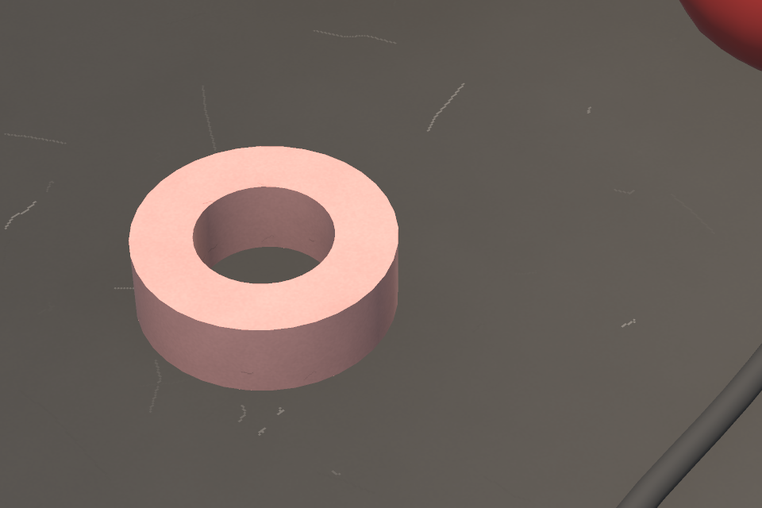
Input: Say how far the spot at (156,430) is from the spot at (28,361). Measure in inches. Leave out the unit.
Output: 1.4
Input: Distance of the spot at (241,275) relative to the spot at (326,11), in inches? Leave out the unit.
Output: 4.0
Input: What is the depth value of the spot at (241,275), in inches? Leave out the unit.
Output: 19.9
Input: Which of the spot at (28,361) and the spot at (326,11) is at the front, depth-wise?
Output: spot at (28,361)
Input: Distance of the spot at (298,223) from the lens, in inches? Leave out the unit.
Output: 19.9
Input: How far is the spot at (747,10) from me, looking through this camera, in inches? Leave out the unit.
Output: 20.5
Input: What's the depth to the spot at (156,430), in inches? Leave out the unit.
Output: 18.5
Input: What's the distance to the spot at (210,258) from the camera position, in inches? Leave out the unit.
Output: 19.9
